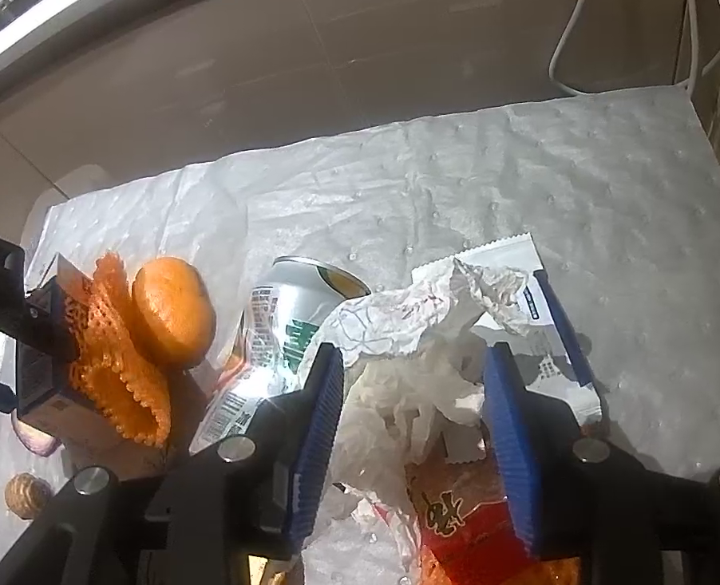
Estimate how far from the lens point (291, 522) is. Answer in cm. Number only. 7.4
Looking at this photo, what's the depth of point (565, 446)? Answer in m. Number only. 0.080
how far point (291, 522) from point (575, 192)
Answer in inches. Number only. 9.7
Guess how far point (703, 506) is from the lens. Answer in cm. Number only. 6.2
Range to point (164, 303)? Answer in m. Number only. 0.290
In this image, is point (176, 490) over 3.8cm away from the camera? yep
